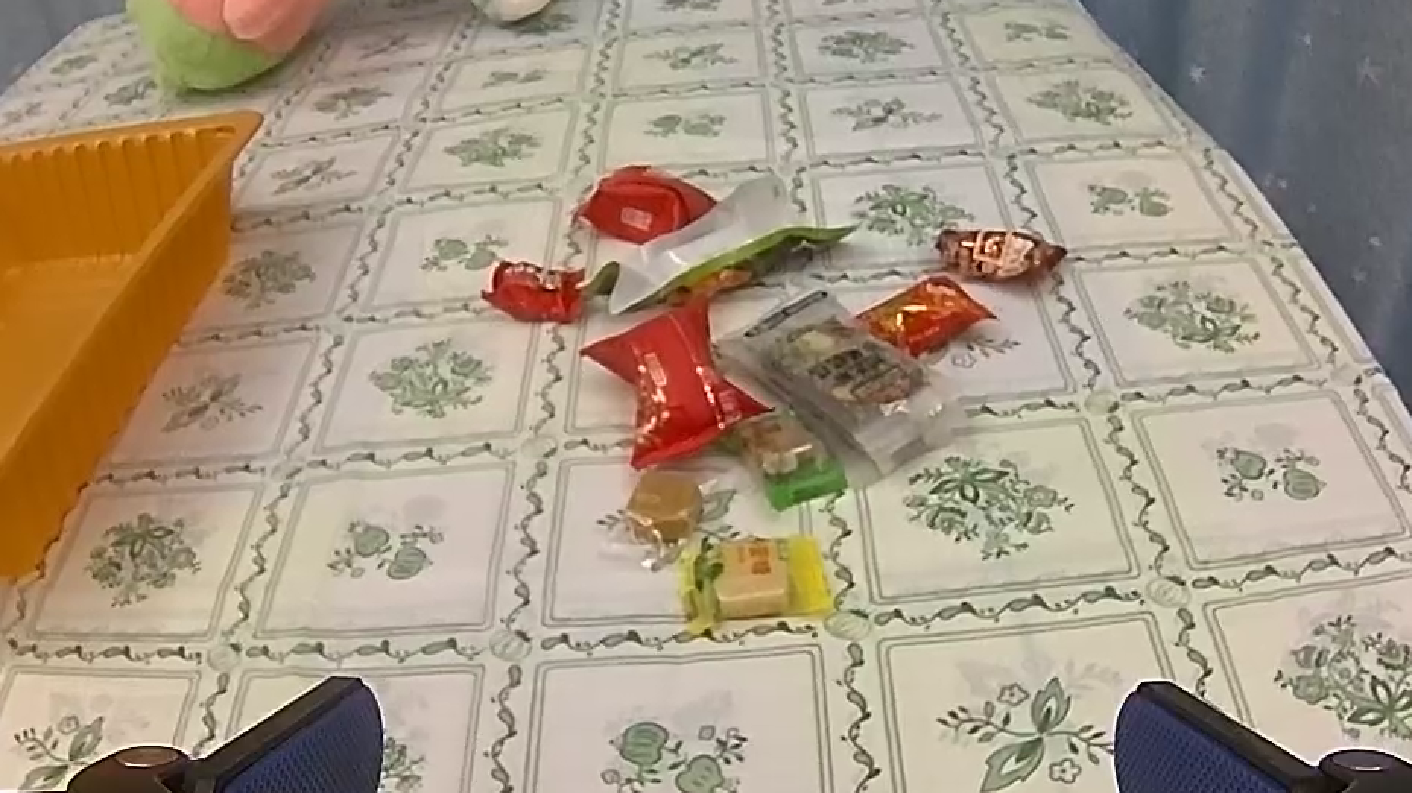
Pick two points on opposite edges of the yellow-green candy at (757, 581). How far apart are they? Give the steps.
Actual size ~ 4.5 cm
Edges: (680, 592), (828, 572)
Size in pixels = sqrt((828 - 680)**2 + (592 - 572)**2) = 149 px
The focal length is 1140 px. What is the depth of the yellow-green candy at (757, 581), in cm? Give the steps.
Depth = focal length * actual size / size in pixels = 1140 * 4.5 / 149 = 34.4 cm
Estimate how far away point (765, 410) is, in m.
0.39
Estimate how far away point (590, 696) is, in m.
0.32
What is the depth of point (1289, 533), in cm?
34.0
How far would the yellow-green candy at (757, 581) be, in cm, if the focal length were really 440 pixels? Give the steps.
Depth = focal length * actual size / size in pixels = 440 * 4.5 / 149 = 13.3 cm
